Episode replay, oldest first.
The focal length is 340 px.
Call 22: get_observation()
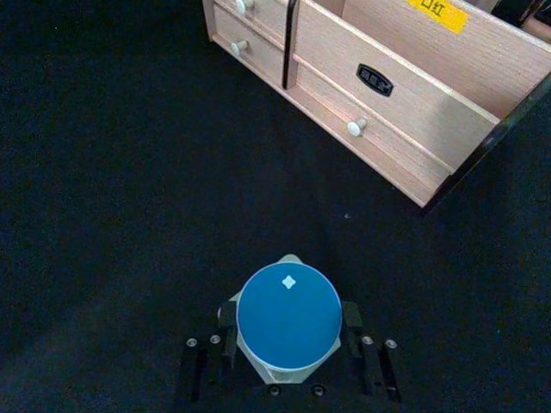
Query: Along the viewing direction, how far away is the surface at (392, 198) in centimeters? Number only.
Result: 26.8
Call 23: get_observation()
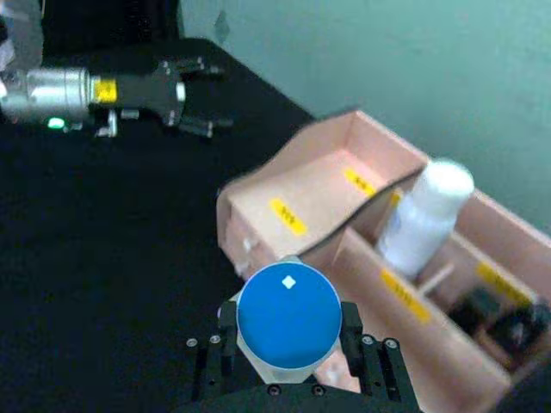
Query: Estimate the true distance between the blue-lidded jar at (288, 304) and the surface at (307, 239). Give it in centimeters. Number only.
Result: 17.2
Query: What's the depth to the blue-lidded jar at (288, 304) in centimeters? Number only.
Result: 15.3
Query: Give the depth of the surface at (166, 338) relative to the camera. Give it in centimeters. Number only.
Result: 32.5
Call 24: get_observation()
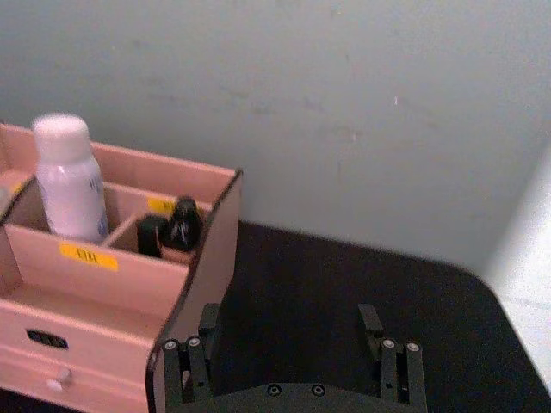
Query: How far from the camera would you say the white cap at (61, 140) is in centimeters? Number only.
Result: 23.8
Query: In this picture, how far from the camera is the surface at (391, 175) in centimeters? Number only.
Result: 44.2
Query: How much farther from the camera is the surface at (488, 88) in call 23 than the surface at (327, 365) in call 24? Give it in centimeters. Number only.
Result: 6.0
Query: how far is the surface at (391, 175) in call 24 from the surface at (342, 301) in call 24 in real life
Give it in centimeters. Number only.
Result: 17.4
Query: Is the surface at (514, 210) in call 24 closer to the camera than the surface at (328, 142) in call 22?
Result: no
